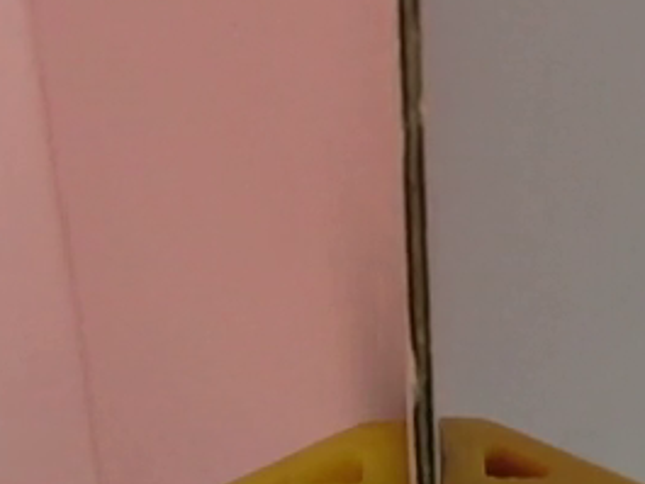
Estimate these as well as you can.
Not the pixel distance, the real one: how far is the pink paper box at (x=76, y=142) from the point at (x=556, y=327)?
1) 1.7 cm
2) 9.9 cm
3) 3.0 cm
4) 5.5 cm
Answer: 2) 9.9 cm
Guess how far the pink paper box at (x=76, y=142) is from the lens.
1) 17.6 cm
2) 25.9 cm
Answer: 1) 17.6 cm
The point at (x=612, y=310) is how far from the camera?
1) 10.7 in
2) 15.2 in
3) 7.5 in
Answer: 3) 7.5 in
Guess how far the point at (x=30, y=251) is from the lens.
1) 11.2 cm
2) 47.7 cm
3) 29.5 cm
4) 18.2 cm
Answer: 4) 18.2 cm
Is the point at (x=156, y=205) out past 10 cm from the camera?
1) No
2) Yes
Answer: 2) Yes
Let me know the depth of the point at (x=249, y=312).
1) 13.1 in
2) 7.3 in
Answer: 2) 7.3 in
